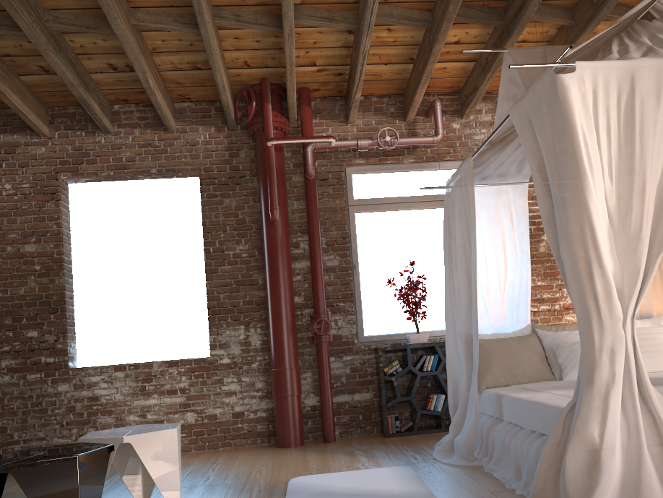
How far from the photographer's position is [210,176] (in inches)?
251

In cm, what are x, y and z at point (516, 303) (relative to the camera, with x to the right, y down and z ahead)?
(149, 43, 501)

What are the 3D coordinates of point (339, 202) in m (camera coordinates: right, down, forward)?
(0.08, -0.46, 6.39)

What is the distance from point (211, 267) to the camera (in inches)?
246

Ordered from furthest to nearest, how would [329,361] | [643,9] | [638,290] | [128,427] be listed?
1. [329,361]
2. [128,427]
3. [643,9]
4. [638,290]

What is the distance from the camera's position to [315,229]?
240 inches

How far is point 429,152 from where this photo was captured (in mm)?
6525

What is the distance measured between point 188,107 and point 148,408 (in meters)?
2.92

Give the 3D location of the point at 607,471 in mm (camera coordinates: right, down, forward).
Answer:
(1173, 942, 2571)

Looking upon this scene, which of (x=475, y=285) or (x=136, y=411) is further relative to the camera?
(x=136, y=411)

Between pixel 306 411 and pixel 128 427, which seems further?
pixel 306 411

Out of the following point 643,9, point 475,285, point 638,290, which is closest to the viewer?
point 638,290

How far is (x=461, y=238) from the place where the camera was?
4636 millimetres

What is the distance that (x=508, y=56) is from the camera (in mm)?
4078

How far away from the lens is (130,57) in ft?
16.5

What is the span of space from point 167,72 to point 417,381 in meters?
3.58

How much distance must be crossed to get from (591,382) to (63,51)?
456 cm

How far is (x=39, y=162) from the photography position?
6318 millimetres

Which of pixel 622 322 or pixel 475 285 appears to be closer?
pixel 622 322

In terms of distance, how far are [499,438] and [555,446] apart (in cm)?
104

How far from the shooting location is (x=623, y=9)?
5.20 meters

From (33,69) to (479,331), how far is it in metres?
4.32

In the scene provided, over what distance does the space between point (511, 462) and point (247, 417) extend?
3.06 metres
